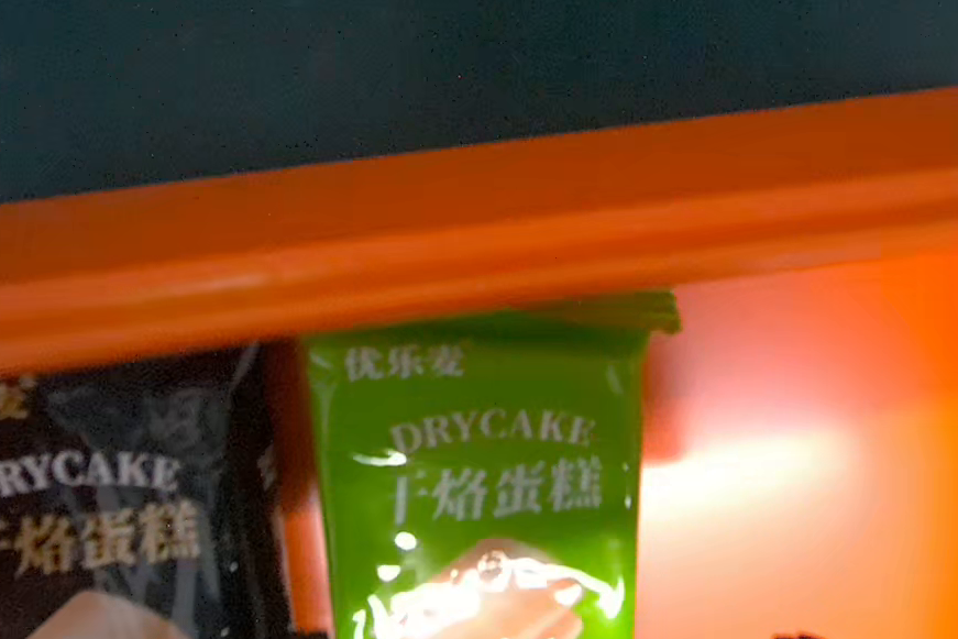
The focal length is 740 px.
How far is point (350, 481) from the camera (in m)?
0.10
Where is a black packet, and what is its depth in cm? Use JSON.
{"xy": [92, 595], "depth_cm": 9.6}
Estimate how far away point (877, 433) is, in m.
0.12
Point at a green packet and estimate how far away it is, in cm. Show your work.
Position in the image: (485, 538)
Opposite edges: (328, 550), (637, 523)
Span in the image = √((637 − 328)² + (550 − 523)²) = 310 px
Real span ≈ 4.2 cm
Depth = focal length × real span ÷ span in the image = 740 × 4.2 ÷ 310 = 10.0 cm
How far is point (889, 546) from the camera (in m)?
0.12
